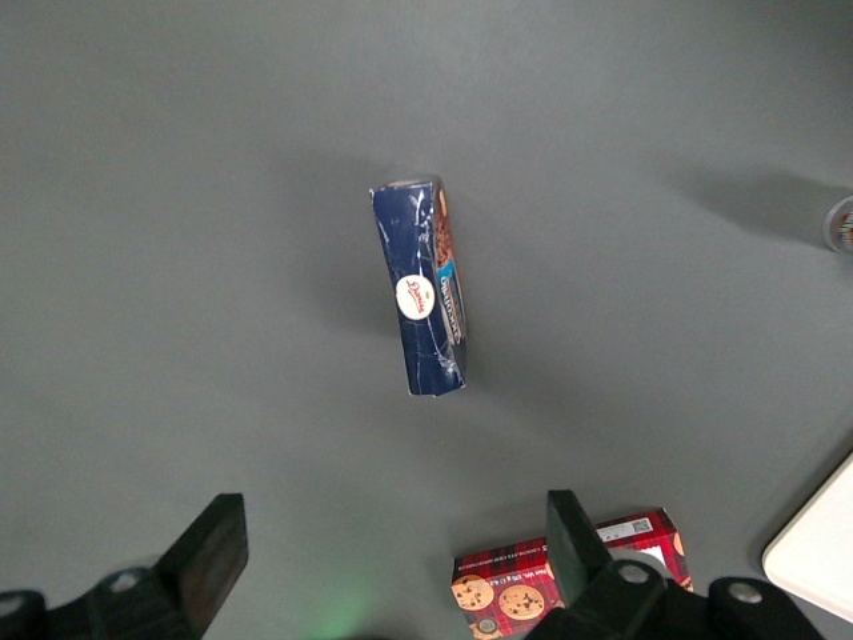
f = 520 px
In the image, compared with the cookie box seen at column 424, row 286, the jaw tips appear lower.
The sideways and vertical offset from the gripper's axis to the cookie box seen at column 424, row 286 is 9 mm right and 50 mm up.
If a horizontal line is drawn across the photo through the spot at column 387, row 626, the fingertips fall above it.
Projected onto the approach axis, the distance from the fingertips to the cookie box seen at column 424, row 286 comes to 181 mm.
